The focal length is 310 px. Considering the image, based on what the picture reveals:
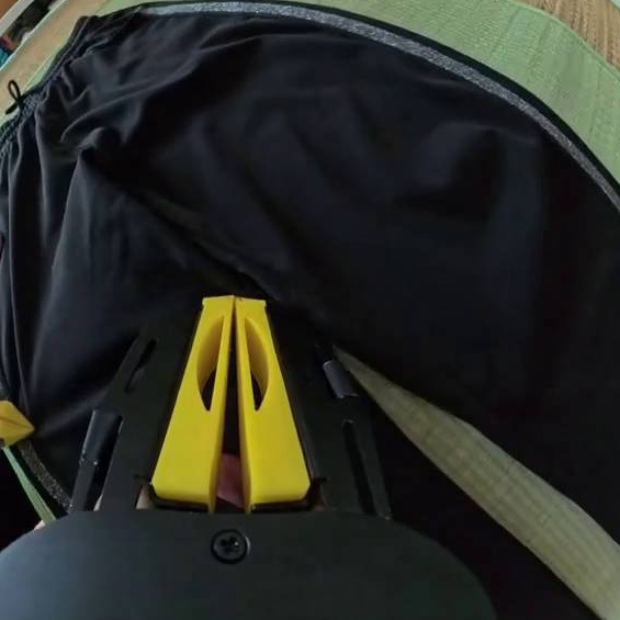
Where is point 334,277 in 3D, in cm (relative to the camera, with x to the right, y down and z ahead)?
(1.3, -1.7, 16.3)

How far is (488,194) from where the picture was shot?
16.1cm

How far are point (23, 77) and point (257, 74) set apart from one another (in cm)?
47.5

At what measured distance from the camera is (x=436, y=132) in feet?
0.560

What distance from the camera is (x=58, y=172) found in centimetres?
18.2

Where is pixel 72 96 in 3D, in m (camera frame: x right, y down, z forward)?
(-0.228, -0.229, 0.206)

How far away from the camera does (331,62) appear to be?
0.616ft

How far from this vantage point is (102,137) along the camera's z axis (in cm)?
17.9

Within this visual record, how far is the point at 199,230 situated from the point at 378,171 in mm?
111

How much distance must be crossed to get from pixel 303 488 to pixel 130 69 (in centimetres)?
34.7

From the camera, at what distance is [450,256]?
0.525 ft

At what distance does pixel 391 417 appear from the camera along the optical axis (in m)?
0.151

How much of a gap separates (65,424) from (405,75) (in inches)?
13.20

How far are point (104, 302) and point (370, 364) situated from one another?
0.514 feet

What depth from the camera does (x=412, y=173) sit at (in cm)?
16.9

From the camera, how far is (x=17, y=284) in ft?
0.544

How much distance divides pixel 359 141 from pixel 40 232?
24.9 cm

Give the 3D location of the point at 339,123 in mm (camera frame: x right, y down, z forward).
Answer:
(24, -118, 180)
